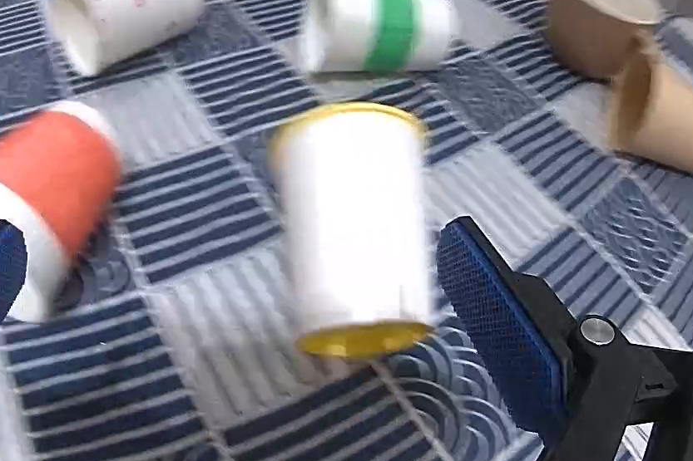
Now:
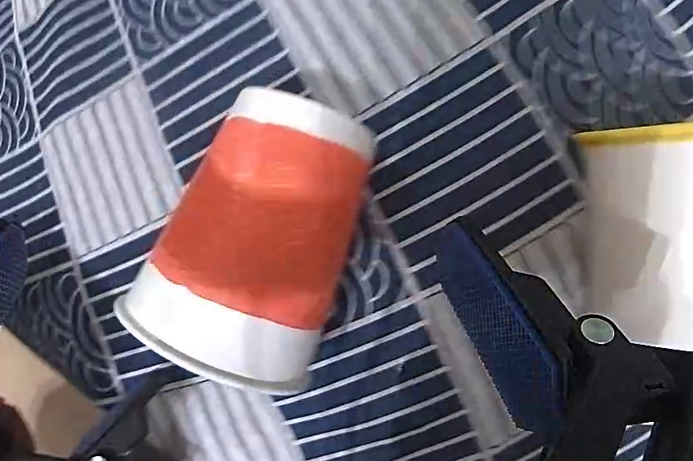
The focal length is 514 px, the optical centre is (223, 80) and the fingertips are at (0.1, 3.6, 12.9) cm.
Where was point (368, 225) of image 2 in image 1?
[107, 236]
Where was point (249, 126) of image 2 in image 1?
[45, 114]
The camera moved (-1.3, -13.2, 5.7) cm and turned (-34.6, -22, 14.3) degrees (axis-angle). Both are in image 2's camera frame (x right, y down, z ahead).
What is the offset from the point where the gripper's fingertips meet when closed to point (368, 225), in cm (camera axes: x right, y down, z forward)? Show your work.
Same point in image 1: (107, 236)
Lens distortion: small
Without the rotation = (107, 236) rotated by (34.6, 22, -14.3) degrees = (313, -87)
Disparity in y = -87 - 225 = -312 px
Pixels from centre = -87 - 80 = -167 px
Depth = (focal length * move down - pixels from centre * move ahead) / disparity = (514 * (-13.2) - (-167) * 5.7) / (-312) = (-6784.8 - (-951.9)) / (-312) = -5832.9 / (-312) = 18.7 cm
Right of the camera ≈ 5.6 cm
Down from the camera ≈ 5.6 cm
From the fingertips = (right, down, depth) - fingertips = (5.6, 5.6, 18.7) - (0.1, 3.6, 12.9) = (5.5, 2.0, 5.8) cm
Between the fingers? no
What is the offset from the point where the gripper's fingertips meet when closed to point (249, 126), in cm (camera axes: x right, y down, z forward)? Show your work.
Same point in image 1: (45, 114)
Lens distortion: small
Without the rotation = (45, 114) rotated by (34.6, 22, -14.3) degrees = (216, -195)
Disparity in y = -195 - 126 = -321 px
Pixels from centre = -195 - 80 = -275 px
Depth = (focal length * move down - pixels from centre * move ahead) / disparity = (514 * (-13.2) - (-275) * 5.7) / (-321) = (-6784.8 - (-1567.5)) / (-321) = -5217.3 / (-321) = 16.3 cm
Right of the camera = (x - centre x) * depth / focal length = (249 - 223) * 16.3 / 514 = 0.8 cm
Down from the camera = (y - centre y) * depth / focal length = (126 - 80) * 16.3 / 514 = 1.5 cm
From the fingertips = (right, down, depth) - fingertips = (0.8, 1.5, 16.3) - (0.1, 3.6, 12.9) = (0.7, -2.1, 3.4) cm
Between the fingers? no
